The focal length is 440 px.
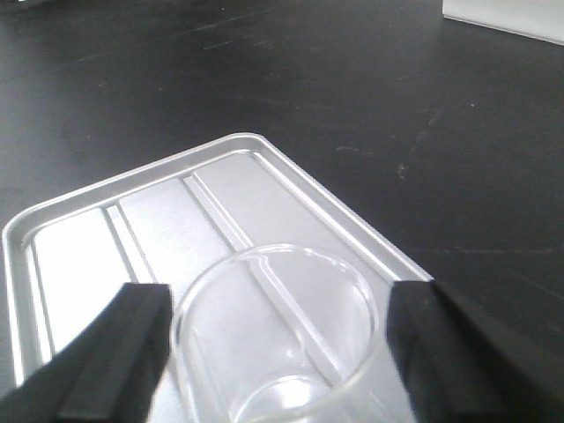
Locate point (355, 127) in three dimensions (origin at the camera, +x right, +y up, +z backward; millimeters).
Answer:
(48, 45, -281)

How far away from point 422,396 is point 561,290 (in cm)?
11.9

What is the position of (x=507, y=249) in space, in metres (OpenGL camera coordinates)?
(0.097, -0.023, -0.188)

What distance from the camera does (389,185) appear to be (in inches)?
8.98

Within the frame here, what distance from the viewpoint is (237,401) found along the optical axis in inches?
5.55

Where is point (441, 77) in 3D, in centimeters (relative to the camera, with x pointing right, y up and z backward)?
(12.1, 9.2, -33.4)

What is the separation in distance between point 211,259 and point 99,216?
0.235 feet

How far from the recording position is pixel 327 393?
14.2 cm

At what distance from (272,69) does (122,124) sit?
13.8cm

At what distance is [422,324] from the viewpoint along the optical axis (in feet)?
0.297

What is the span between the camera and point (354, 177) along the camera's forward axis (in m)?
0.236

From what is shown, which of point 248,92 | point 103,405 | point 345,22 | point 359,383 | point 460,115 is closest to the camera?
point 103,405

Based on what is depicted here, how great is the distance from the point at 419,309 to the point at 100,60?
43.3cm

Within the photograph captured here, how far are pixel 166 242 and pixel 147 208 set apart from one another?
0.030 metres

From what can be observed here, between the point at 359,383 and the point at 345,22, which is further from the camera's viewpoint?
the point at 345,22

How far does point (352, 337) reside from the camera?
0.155 m

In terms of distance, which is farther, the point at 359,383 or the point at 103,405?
the point at 359,383

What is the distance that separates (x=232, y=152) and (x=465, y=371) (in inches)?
7.87

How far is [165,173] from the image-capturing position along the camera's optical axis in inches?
9.68

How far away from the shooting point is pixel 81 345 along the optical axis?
82mm

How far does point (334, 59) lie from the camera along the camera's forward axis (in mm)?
385

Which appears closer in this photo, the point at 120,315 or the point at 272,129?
the point at 120,315

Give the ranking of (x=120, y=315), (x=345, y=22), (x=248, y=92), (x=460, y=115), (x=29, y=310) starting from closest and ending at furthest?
(x=120, y=315) < (x=29, y=310) < (x=460, y=115) < (x=248, y=92) < (x=345, y=22)
